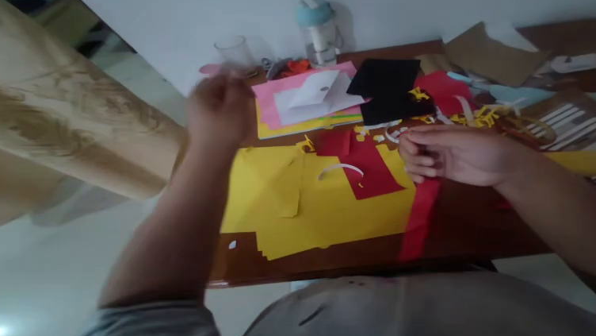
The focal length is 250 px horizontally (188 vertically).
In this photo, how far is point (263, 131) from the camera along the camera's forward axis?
0.60 metres

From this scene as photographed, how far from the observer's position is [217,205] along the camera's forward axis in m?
0.32

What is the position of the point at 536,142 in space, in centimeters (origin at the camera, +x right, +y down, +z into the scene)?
(44.2, -6.3, 40.0)

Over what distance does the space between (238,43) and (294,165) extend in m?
0.45

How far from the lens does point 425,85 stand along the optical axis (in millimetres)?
547

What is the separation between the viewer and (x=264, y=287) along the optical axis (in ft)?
1.35

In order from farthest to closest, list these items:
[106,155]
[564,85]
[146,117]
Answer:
1. [106,155]
2. [146,117]
3. [564,85]

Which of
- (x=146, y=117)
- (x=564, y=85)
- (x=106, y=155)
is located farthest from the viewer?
(x=106, y=155)

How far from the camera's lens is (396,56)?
64.0 centimetres

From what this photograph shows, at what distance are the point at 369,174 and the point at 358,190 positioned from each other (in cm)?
4.9

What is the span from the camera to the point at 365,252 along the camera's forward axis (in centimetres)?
40.8

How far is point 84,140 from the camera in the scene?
1.02m

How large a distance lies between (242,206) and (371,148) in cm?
29.7

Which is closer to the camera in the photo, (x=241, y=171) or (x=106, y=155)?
(x=241, y=171)

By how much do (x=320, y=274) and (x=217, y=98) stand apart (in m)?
0.38

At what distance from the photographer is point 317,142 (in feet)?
1.79

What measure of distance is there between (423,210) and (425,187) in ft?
0.13

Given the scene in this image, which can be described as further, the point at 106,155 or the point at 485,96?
the point at 106,155

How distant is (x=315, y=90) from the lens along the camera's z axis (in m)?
0.61

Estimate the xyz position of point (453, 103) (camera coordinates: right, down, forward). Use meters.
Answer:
(0.323, -0.179, 0.473)

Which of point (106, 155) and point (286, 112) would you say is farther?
point (106, 155)

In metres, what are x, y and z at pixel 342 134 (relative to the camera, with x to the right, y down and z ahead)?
(0.100, -0.097, 0.543)

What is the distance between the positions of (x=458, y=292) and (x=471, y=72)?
2.102ft
